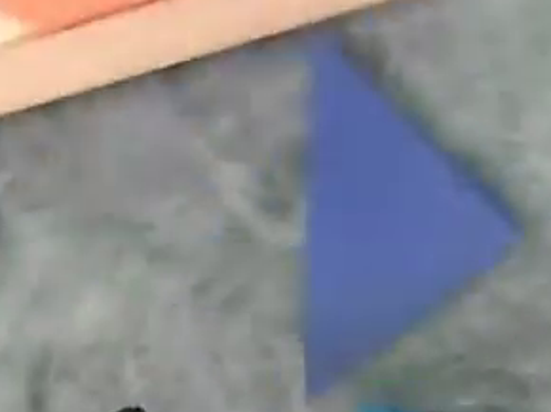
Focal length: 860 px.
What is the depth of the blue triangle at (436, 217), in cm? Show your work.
Actual span ≈ 3.4 cm
Edges: (309, 214), (512, 219)
Apparent span = √((512 - 309)² + (219 - 214)²) = 203 px
Depth = focal length · actual span / apparent span = 860 · 3.4 / 203 = 14.4 cm
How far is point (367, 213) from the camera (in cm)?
15.0
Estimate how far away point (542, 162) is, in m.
0.144
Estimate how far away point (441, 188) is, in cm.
14.3
